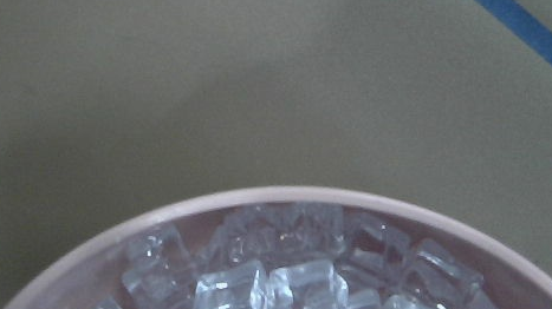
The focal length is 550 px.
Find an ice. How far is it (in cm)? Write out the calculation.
Location: (309, 289)
Edge pixels: (273, 305), (346, 299)
Span in the image = √((346 − 273)² + (305 − 299)²) = 73 px
True span ≈ 2.5 cm
Depth = focal length × true span / span in the image = 550 × 2.5 / 73 = 18.8 cm
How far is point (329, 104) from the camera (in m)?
0.23
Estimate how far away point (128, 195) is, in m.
0.24
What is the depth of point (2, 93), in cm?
23.5
